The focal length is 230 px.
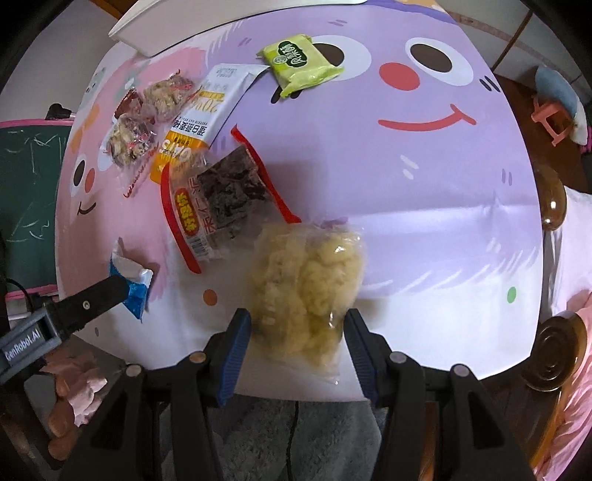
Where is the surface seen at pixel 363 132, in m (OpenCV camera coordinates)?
(0.044, -0.081, 0.130)

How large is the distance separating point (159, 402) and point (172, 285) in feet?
0.38

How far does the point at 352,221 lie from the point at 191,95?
6.14 inches

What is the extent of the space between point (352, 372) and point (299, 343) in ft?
0.18

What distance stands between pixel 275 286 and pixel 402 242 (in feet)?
0.26

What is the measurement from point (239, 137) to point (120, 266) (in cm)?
14.3

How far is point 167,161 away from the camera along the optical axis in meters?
0.14

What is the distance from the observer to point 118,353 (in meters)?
0.19

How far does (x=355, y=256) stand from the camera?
0.12 m

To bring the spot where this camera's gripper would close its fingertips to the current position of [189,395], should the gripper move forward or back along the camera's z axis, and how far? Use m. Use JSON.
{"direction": "back", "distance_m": 0.073}

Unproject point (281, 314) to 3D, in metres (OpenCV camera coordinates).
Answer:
(-0.008, 0.031, 0.116)

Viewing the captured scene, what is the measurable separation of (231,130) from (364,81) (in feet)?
0.35

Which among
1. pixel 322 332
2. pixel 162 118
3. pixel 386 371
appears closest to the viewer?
pixel 386 371

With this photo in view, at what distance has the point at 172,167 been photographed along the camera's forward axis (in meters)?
0.14

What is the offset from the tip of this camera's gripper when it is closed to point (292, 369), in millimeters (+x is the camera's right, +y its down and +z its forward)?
(-4, 45, 17)

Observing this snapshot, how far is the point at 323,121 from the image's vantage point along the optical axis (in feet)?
0.44

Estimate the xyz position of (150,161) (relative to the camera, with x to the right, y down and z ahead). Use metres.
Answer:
(-0.121, -0.077, 0.147)

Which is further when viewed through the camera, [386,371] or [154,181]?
[154,181]

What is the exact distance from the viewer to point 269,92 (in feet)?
0.46

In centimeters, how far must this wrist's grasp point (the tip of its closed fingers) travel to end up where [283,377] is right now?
5.7

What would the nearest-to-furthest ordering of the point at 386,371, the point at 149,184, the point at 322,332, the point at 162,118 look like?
the point at 386,371 → the point at 322,332 → the point at 162,118 → the point at 149,184

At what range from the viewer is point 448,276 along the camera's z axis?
0.12 meters

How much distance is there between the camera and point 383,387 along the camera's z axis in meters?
0.07

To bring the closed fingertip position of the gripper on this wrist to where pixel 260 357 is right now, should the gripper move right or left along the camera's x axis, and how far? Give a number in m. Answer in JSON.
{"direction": "left", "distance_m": 0.027}

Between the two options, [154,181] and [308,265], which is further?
[154,181]

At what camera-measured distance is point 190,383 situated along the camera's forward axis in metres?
0.06

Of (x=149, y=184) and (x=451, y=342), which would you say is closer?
(x=451, y=342)
